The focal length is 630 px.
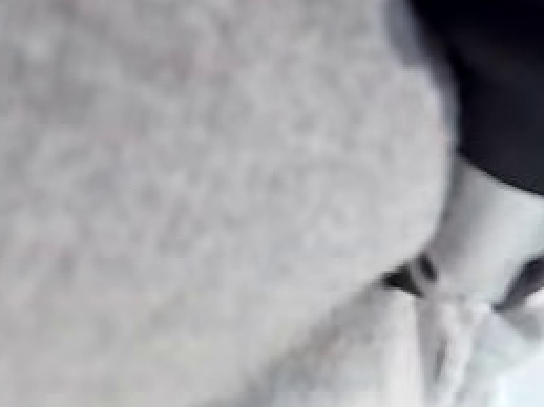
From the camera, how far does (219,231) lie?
2.64 inches

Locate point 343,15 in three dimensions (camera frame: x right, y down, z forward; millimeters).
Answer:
(7, -19, 62)

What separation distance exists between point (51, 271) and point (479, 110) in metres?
0.046

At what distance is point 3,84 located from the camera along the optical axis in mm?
51

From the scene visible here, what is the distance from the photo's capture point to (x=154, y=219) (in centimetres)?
6.2

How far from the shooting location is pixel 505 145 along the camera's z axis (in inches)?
2.72

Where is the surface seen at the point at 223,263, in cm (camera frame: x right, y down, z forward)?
(-0.5, 0.6, 6.9)

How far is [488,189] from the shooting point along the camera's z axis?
0.242ft

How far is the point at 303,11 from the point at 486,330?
0.194 ft

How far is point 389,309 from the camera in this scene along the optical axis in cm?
8.9

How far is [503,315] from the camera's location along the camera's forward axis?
9.4cm

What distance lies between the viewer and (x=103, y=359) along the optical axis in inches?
2.64

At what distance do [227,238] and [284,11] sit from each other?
0.024 metres

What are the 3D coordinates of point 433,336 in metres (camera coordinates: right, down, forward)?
(0.023, 0.019, 0.095)

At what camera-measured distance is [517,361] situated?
107mm
